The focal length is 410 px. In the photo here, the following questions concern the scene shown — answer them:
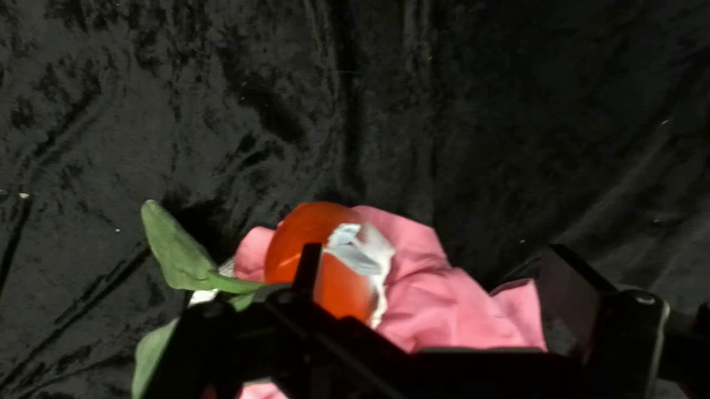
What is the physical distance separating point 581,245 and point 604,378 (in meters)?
0.221

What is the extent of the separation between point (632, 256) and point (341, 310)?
0.674 feet

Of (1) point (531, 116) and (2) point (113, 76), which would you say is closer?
(1) point (531, 116)

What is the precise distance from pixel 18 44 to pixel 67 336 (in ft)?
0.739

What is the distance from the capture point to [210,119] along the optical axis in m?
0.282

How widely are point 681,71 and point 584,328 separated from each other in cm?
20.8

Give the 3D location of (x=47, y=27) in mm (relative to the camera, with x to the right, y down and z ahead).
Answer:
(-212, -120, 280)

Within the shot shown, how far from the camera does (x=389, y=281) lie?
26.0 cm

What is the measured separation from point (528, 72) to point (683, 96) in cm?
9.4

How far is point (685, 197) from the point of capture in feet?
0.854

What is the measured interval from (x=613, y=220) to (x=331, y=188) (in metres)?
0.188

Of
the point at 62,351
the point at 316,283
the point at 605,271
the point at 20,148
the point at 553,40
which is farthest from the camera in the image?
the point at 62,351

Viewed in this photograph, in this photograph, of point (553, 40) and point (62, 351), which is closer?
point (553, 40)

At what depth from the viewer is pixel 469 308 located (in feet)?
0.830

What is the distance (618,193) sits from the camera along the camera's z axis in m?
0.264

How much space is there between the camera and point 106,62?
0.281 meters

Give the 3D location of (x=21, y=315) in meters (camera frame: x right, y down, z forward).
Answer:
(-0.273, 0.093, 0.332)

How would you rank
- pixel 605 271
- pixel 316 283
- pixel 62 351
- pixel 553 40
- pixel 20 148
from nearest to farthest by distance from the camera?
pixel 316 283, pixel 553 40, pixel 605 271, pixel 20 148, pixel 62 351

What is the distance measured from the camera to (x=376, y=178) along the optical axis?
0.277 metres

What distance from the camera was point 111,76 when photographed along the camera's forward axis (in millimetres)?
283

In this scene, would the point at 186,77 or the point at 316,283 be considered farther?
the point at 186,77

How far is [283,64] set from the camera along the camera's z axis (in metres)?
0.268

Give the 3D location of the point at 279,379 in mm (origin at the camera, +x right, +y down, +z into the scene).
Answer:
(-21, 50, 113)
